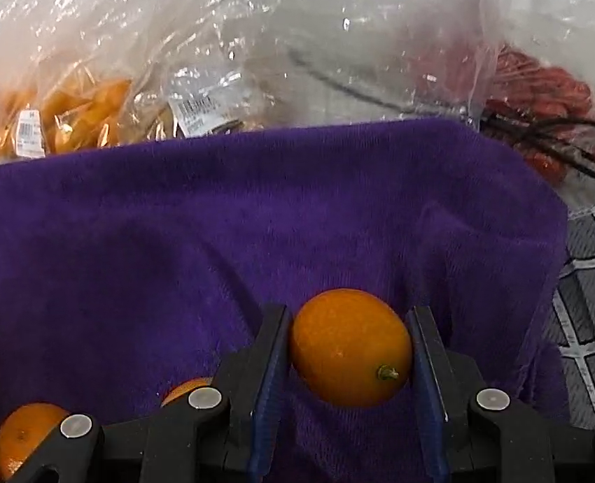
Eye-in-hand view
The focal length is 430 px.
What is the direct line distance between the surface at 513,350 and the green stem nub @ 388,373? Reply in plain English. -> The Euclidean distance from the surface at 513,350 to the green stem nub @ 388,373 measures 0.04 meters.
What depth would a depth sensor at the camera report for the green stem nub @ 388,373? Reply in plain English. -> The depth of the green stem nub @ 388,373 is 0.10 meters.
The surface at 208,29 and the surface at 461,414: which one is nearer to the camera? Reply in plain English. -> Of the surface at 461,414 and the surface at 208,29, the one nearer the lens is the surface at 461,414.
